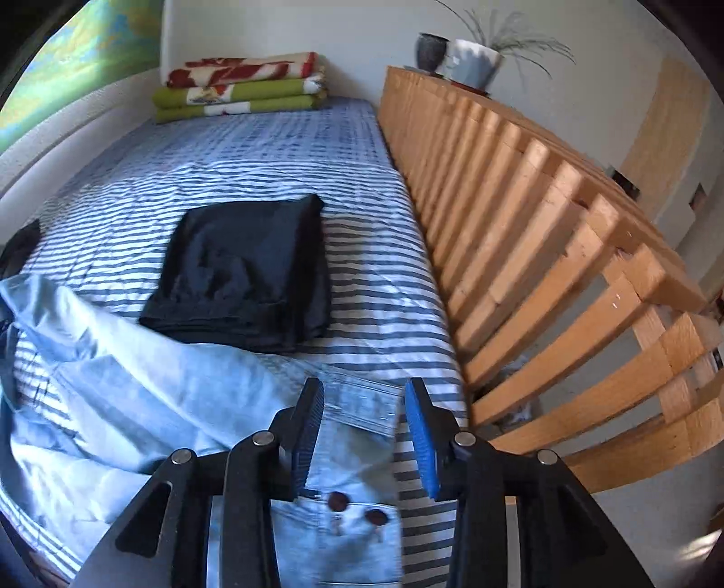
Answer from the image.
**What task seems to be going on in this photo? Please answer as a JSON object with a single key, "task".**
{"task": "folding clothes on a bed"}

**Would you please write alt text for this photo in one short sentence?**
A two-fingered gripper reaches over light blue denim on a striped bed beside a wooden railing.

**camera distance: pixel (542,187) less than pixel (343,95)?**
yep

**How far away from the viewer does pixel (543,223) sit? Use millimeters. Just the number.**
207

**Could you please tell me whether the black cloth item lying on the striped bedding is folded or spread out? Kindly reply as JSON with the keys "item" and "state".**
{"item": "black cloth item", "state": "folded"}

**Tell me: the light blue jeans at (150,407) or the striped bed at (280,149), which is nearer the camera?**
light blue jeans

